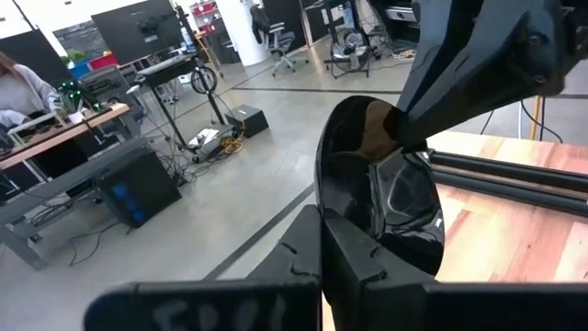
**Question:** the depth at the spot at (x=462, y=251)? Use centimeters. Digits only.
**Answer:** 42

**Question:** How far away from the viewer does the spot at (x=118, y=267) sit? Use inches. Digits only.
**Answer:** 81

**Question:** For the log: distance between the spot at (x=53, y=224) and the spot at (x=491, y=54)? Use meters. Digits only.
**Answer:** 3.79

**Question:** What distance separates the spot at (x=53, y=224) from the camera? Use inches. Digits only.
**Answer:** 115

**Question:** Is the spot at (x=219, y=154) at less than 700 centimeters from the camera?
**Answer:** yep

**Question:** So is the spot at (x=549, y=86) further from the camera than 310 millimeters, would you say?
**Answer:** nope

